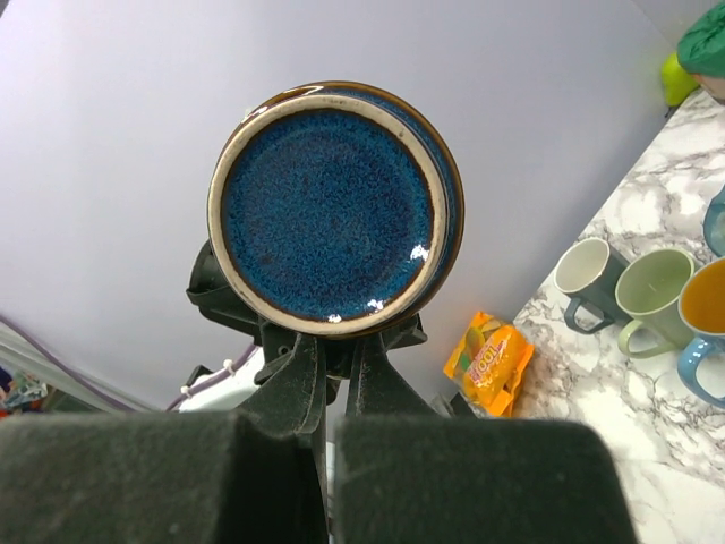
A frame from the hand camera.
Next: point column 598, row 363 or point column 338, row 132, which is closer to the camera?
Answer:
point column 338, row 132
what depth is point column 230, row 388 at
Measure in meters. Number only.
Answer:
0.435
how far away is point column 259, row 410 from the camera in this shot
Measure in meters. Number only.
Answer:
0.077
